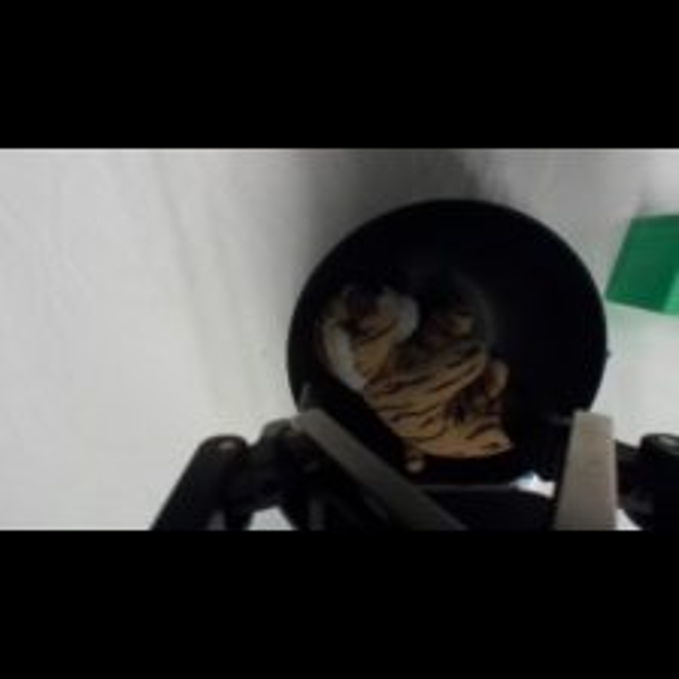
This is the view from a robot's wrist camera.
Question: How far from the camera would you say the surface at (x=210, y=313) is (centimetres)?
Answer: Estimated at 26.8 centimetres.

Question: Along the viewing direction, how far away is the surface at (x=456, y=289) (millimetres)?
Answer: It's about 254 millimetres away.

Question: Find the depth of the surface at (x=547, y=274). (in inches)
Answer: About 8.4 inches.

